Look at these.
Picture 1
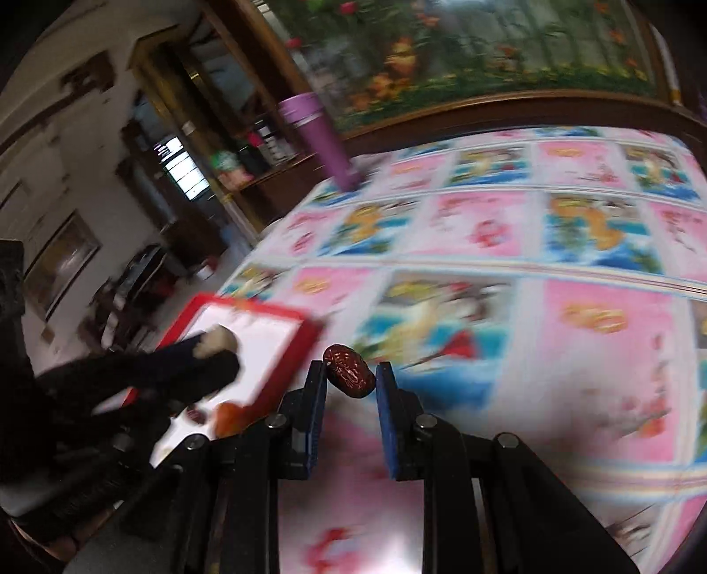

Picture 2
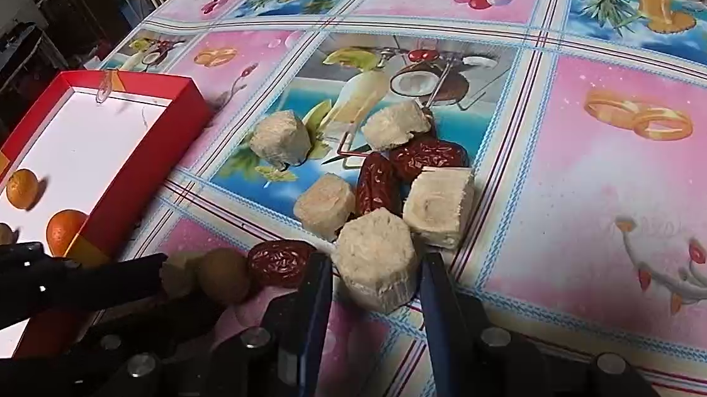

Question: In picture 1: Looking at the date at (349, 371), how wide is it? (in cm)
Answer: Approximately 1.8 cm.

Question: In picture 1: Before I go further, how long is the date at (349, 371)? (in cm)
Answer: Approximately 2.9 cm.

